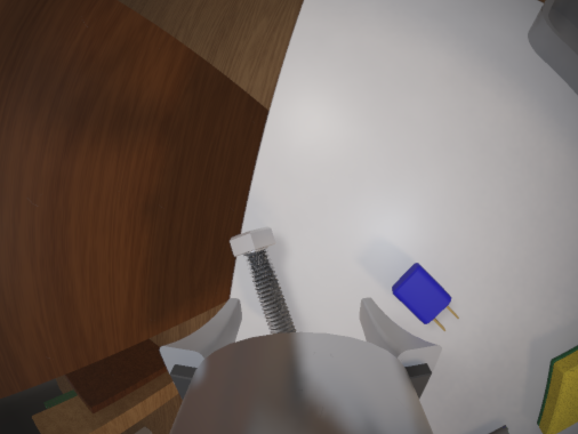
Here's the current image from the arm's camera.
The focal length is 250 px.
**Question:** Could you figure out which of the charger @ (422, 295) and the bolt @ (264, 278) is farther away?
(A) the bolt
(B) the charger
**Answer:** A

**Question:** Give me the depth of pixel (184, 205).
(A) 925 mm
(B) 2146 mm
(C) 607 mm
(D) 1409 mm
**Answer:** C

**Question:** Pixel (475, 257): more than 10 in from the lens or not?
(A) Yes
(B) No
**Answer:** B

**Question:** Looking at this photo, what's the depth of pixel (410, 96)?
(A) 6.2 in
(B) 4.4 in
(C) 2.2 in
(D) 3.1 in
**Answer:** A

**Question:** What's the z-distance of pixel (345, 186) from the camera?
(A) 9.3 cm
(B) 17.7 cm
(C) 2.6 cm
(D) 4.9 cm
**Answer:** B

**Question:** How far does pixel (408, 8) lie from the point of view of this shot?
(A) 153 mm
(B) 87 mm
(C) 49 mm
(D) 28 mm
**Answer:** A

